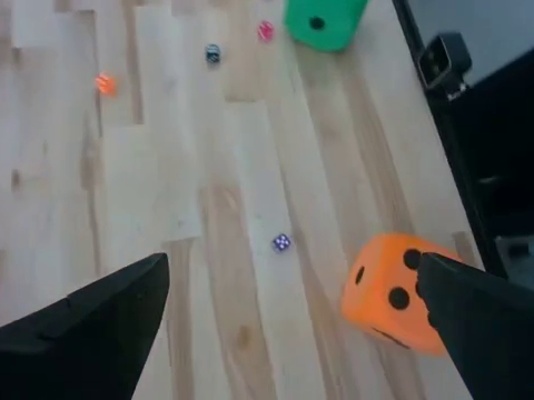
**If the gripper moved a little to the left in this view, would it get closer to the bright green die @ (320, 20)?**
No.

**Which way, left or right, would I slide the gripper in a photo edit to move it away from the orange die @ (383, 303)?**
Left.

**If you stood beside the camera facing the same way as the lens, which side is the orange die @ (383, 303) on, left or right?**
Right.

